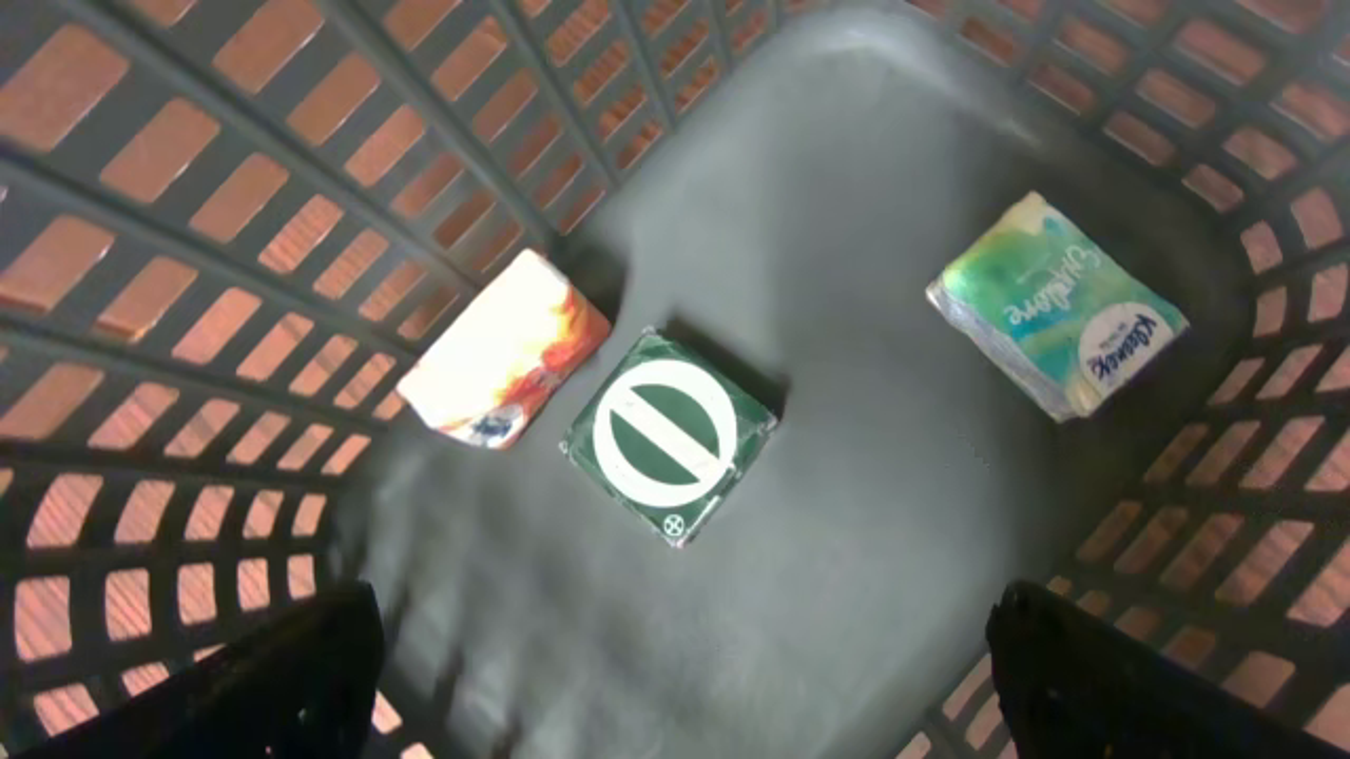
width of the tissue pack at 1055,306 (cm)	7.3
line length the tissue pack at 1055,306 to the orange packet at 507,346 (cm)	19.8
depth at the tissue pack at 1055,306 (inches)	9.6
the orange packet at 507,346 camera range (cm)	25.1
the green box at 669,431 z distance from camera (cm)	26.3
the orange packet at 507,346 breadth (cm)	5.0
